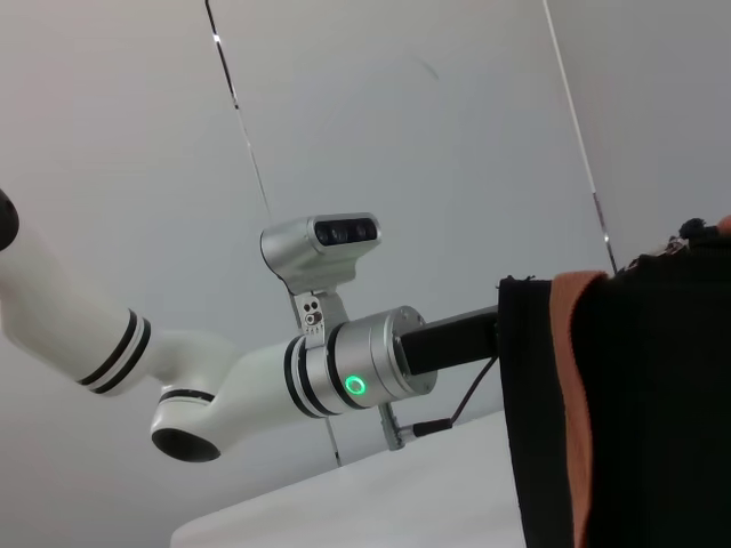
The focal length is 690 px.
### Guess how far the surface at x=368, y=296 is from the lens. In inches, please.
32.0

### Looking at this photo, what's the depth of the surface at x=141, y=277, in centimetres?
77.1

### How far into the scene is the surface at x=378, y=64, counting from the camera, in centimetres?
80.6

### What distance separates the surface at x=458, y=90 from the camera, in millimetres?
822

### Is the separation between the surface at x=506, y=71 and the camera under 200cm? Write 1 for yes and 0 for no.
1

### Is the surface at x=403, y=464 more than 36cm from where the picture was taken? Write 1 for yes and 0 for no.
1

